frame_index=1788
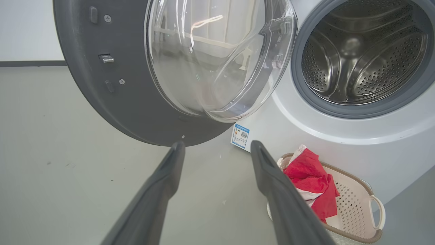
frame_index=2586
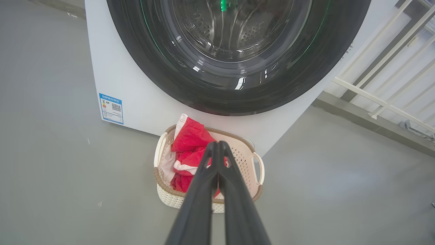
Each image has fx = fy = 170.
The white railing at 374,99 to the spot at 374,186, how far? ~36.5 inches
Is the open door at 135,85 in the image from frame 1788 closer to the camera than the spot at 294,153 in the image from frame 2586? Yes
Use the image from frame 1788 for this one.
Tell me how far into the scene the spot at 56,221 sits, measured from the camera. ~18.8 inches
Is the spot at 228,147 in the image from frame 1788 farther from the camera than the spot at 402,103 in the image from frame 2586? No
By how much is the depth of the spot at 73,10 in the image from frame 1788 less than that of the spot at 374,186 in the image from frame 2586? 26.6 inches
